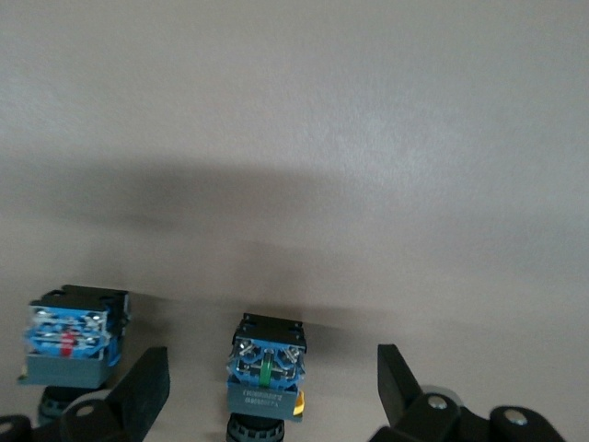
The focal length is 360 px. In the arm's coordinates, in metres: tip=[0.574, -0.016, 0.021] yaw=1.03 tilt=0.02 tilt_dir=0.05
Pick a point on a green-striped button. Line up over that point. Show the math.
Green-striped button: at (267, 372)
Spot straight below the gripper: (273, 346)
Offset right in the picture: about -0.003 m
Offset up in the picture: about -0.012 m
Picture right, in the arm's axes = (cos(yaw), sin(yaw)) = (cos(1.03), sin(1.03)) = (0.515, 0.857)
Picture up, in the arm's axes = (-sin(yaw), cos(yaw)) = (-0.857, 0.515)
Move = offset right * picture right + offset up * picture up = -0.003 * (0.515, 0.857) + (-0.012) * (-0.857, 0.515) = (0.009, -0.009) m
New position = tip + move = (0.574, -0.016) + (0.009, -0.009) = (0.583, -0.025) m
Distance to move = sqrt(0.009^2 + (-0.009)^2) = 0.013 m
Already lined up (within 0.02 m)? 0.013 < 0.02, so yes
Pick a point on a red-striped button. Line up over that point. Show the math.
Red-striped button: at (70, 342)
Spot straight below the gripper: (273, 346)
Offset right in the picture: about -0.092 m
Offset up in the picture: about 0.006 m
Picture right, in the arm's axes = (cos(yaw), sin(yaw)) = (cos(1.03), sin(1.03)) = (0.515, 0.857)
Picture up, in the arm's axes = (-sin(yaw), cos(yaw)) = (-0.857, 0.515)
Move = offset right * picture right + offset up * picture up = -0.092 * (0.515, 0.857) + 0.006 * (-0.857, 0.515) = (-0.053, -0.076) m
New position = tip + move = (0.574, -0.016) + (-0.053, -0.076) = (0.521, -0.092) m
Distance to move = sqrt((-0.053)^2 + (-0.076)^2) = 0.093 m
Already lined up (within 0.02 m)? 0.093 >= 0.02, so no
